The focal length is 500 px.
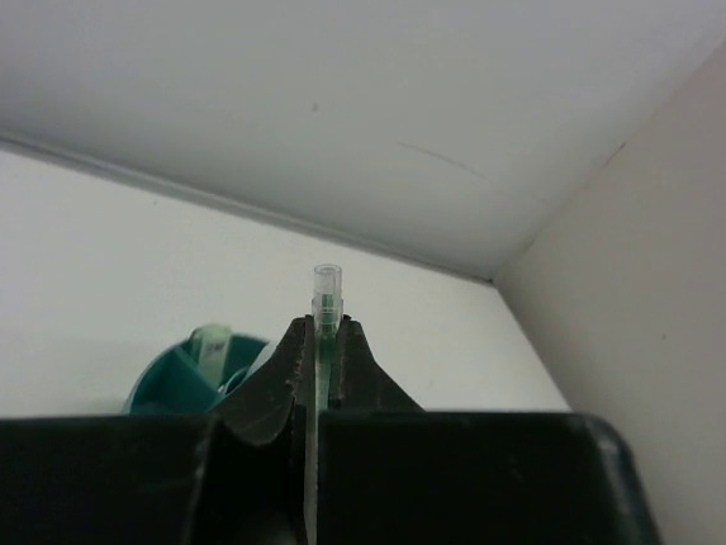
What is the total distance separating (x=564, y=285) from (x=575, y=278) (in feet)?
0.079

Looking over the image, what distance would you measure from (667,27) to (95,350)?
79.9 cm

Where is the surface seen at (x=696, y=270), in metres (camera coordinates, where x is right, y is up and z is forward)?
(0.466, 0.003, 0.699)

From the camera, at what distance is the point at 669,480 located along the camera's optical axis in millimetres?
678

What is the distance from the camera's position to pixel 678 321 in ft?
2.313

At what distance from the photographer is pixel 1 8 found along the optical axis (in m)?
0.445

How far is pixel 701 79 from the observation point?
0.739m

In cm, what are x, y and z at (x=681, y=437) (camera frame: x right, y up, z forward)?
(43.2, -22.4, 67.7)

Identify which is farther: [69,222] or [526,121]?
[526,121]

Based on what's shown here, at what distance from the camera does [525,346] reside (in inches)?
31.16

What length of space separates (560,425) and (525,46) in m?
0.702

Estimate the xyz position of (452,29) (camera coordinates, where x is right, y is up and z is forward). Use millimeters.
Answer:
(108, 291, 593)

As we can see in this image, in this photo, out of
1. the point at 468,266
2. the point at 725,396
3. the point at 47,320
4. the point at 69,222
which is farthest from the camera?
the point at 468,266

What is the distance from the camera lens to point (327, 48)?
564 mm

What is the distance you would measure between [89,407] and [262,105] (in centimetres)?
39.1

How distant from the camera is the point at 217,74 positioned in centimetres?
54.7

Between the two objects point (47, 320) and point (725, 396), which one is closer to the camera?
point (47, 320)

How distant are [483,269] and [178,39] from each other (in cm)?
65.5

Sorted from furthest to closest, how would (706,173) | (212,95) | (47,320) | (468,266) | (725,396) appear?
(468,266) > (706,173) > (725,396) > (212,95) > (47,320)

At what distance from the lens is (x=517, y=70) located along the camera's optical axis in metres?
0.661

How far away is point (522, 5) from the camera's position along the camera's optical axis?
0.596 meters

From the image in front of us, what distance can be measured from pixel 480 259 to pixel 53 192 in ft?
2.276
